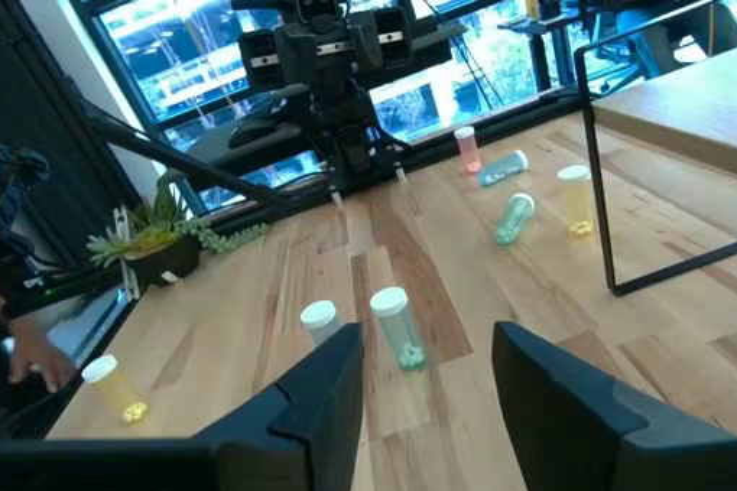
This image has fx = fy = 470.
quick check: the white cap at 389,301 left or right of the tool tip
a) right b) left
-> b) left
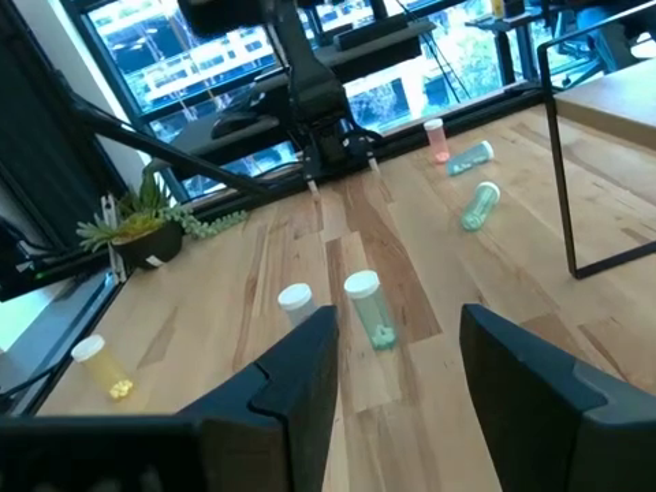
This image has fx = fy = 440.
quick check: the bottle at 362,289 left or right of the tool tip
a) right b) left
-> b) left
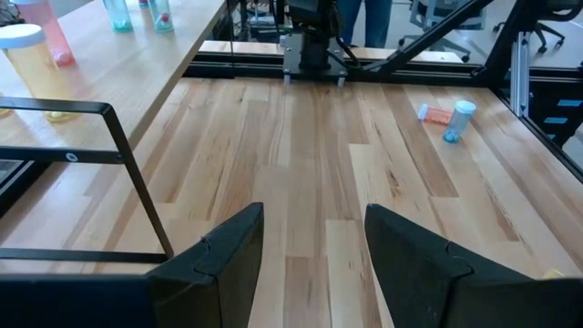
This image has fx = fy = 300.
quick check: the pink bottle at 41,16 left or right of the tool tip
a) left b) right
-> a) left
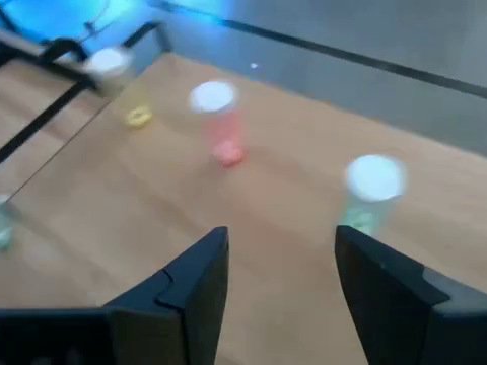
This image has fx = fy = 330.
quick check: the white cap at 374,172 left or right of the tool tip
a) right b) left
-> a) right
